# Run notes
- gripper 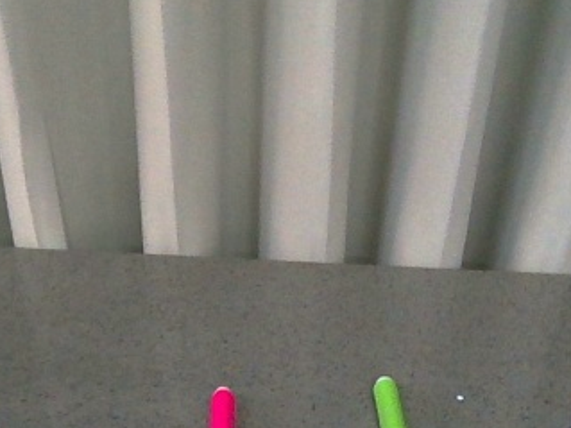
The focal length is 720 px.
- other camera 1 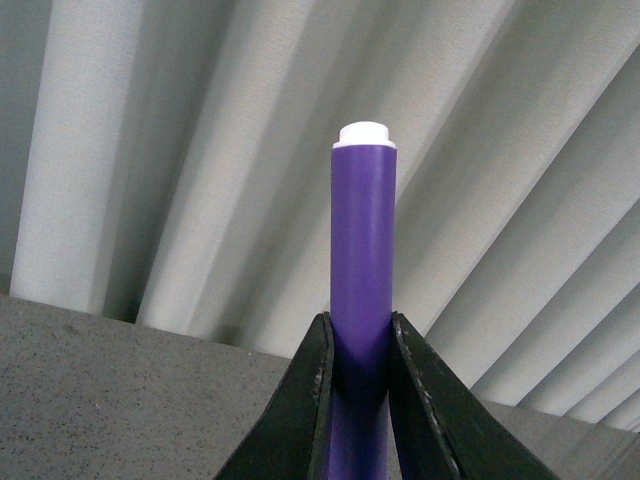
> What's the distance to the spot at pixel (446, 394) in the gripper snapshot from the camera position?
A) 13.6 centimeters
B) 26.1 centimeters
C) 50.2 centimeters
C) 50.2 centimeters
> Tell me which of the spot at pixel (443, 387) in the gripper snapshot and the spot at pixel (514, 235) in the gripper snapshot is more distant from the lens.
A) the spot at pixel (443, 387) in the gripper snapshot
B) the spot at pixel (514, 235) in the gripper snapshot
B) the spot at pixel (514, 235) in the gripper snapshot
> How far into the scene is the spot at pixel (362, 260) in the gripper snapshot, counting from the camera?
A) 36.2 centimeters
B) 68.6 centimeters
B) 68.6 centimeters
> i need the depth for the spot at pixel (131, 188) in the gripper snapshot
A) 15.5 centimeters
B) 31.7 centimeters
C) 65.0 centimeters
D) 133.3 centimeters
C) 65.0 centimeters
